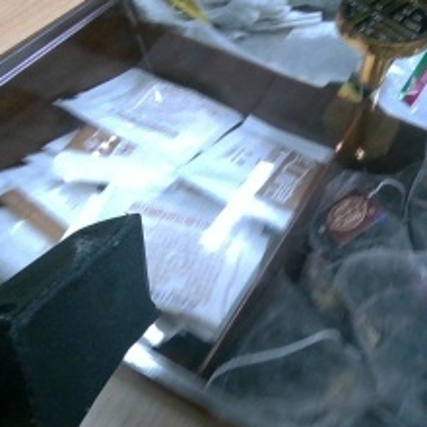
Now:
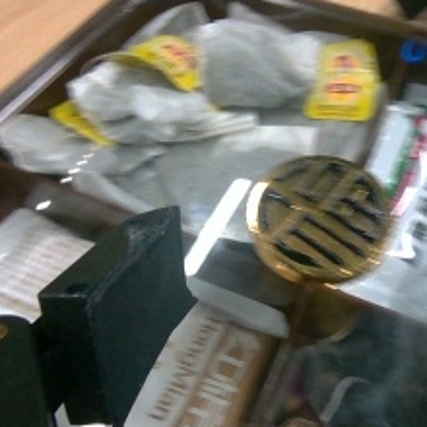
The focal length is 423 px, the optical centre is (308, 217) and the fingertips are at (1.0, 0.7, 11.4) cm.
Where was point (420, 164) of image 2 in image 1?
out of view
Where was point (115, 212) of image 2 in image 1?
[216, 57]
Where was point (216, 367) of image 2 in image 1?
[285, 171]
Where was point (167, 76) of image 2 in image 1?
out of view
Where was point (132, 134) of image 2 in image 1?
[227, 15]
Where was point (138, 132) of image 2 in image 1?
[232, 13]
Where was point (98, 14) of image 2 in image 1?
out of view
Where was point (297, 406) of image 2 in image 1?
[347, 193]
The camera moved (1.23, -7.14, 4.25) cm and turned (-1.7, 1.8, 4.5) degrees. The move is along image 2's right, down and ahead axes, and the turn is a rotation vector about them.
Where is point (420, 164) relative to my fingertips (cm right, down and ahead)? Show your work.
Match in image 1: out of view, so can't triangulate
Depth ≈ 15.0 cm
Right of the camera = (x - centre x) · depth / focal length = (420 - 308) · 15.0 / 423 = 4.0 cm
Down from the camera = (y - centre y) · depth / focal length = (164 - 217) · 15.0 / 423 = -1.9 cm
Offset = (right, down, depth) - fingertips = (4.0, -1.9, 15.0) - (1.0, 0.7, 11.4) = (3.0, -2.6, 3.6) cm
Would closing now pinch that exact spot? no
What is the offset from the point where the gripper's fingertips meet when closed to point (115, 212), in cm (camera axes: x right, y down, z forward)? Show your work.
Match in image 1: (216, 57)
Lens distortion: small
Corrected for the turn = (216, 57) rotated by (1.7, -1.8, -4.5) degrees = (188, 50)
Disparity in y = 50 - 212 = -162 px
Pixels from centre = 50 - 217 = -167 px
Depth = (focal length · move down - pixels from centre · move ahead) / disparity = (423 · (-7.14) - (-167) · 4.25) / (-162) = (-3020.22 - (-709.75)) / (-162) = -2310.47 / (-162) = 14.3 cm
Right of the camera = (x - centre x) · depth / focal length = (115 - 308) · 14.3 / 423 = -6.5 cm
Down from the camera = (y - centre y) · depth / focal length = (212 - 217) · 14.3 / 423 = -0.2 cm
Offset = (right, down, depth) - fingertips = (-6.5, -0.2, 14.3) - (1.0, 0.7, 11.4) = (-7.5, -0.9, 2.9) cm
Would closing now pinch that exact spot? no
